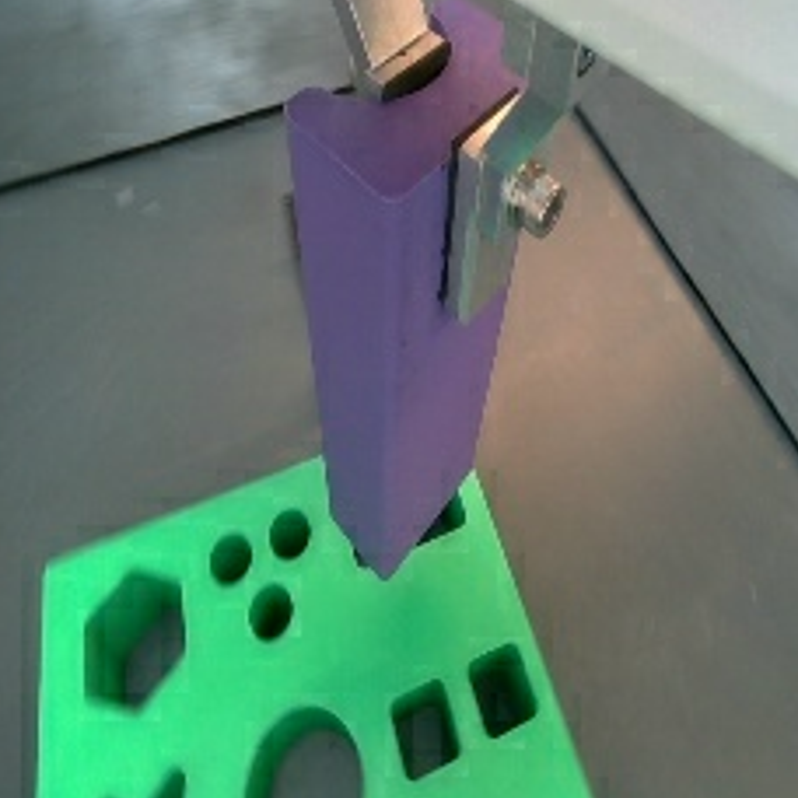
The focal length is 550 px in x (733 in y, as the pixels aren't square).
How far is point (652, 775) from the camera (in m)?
0.28
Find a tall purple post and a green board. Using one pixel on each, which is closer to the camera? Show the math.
Tall purple post: at (400, 386), depth ~ 15.0 cm
Green board: at (456, 705), depth ~ 25.4 cm
Depths: 15.0 < 25.4
Answer: tall purple post
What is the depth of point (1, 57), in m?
0.51
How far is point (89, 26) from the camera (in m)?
0.51
